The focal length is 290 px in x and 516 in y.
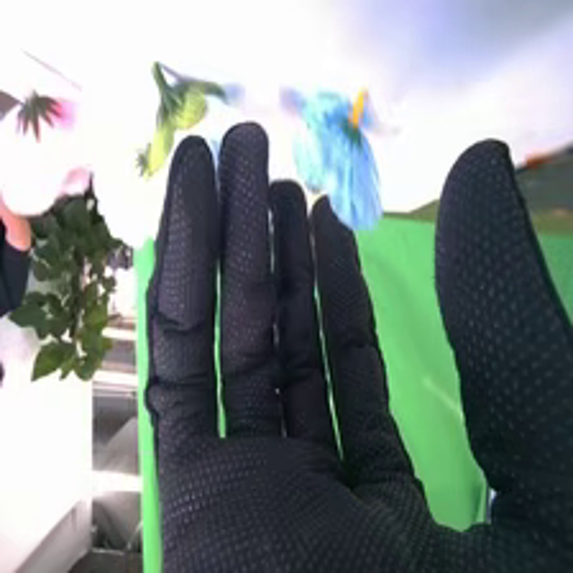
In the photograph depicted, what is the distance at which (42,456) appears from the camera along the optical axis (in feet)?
9.048

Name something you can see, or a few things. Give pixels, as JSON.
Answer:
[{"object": "small yellow-green bloom", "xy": [190, 108]}, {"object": "thin-petalled blue flower", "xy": [338, 159]}]

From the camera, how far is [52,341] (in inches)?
103.80

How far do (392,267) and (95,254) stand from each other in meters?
2.844

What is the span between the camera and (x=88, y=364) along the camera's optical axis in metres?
2.819

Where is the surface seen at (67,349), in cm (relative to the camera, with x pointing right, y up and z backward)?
(-209.2, -34.2, -270.4)

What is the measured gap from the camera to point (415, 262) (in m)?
1.216

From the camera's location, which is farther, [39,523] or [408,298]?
[39,523]

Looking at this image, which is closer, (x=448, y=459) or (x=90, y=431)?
(x=448, y=459)

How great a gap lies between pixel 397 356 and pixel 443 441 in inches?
11.72

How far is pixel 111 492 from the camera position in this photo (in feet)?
11.433

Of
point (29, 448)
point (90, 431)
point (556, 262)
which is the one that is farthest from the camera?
point (90, 431)

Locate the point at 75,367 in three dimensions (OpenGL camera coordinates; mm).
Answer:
(-2057, -445, -2754)

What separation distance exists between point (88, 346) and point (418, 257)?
3001 mm

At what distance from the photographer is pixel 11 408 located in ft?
8.024

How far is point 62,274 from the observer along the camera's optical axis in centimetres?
271.1

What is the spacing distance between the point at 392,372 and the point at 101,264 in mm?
2895

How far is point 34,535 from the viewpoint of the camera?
2.692 m
